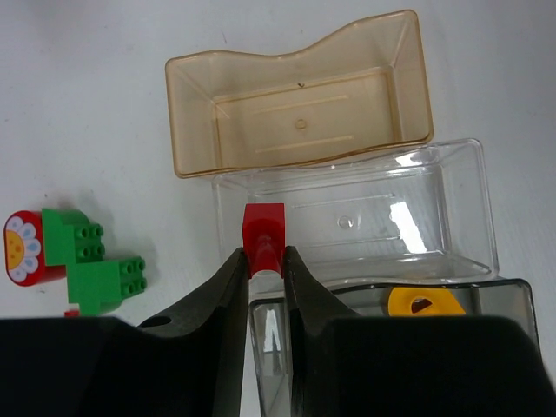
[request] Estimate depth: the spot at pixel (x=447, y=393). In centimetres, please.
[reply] around 2.9 centimetres
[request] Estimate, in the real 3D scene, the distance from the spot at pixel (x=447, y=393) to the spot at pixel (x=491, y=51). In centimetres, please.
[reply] around 29.5 centimetres
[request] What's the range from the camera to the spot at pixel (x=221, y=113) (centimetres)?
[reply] around 28.6 centimetres
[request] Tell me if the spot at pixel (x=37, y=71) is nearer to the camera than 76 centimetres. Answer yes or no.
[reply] yes
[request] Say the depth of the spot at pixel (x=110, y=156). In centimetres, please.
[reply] around 30.4 centimetres
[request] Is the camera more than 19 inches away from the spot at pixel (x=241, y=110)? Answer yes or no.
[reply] no
